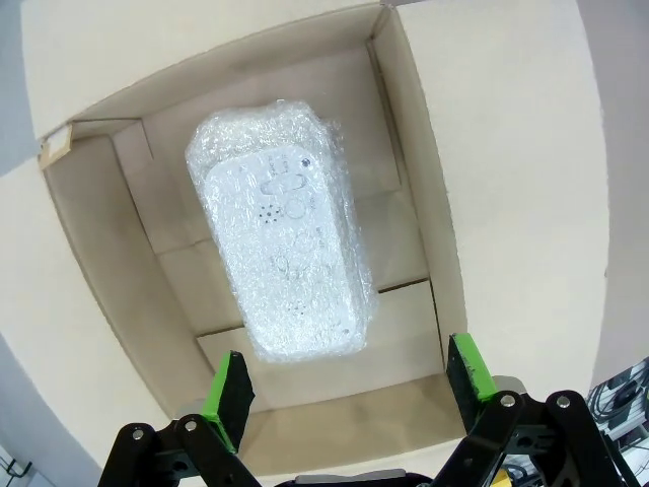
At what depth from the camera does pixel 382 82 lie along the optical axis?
10.60 inches

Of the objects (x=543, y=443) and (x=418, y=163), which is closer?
(x=543, y=443)

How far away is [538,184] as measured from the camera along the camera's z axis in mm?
195

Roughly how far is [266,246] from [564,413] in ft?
0.562

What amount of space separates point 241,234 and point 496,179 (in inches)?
5.98

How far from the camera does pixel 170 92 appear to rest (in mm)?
232

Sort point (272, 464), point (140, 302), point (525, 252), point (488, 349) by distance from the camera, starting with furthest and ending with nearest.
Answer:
point (272, 464), point (140, 302), point (488, 349), point (525, 252)

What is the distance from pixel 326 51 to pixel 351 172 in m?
0.102

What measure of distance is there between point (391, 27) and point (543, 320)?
22.1 cm

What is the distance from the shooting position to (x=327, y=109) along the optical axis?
0.281 meters

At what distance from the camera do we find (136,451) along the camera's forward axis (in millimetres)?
85

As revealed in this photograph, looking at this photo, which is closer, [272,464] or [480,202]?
[480,202]

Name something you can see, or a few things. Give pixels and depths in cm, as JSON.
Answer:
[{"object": "wrapped clock", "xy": [281, 245], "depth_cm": 20.9}, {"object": "cardboard box", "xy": [123, 264], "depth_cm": 27.6}]

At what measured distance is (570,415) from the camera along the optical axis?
0.238 feet

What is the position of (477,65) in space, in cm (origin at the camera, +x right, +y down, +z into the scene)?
(8.5, -10.1, 17.3)

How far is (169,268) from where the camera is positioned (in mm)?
336

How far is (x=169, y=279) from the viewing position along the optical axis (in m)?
0.341

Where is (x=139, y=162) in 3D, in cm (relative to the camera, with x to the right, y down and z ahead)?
(-16.7, -7.7, 29.8)
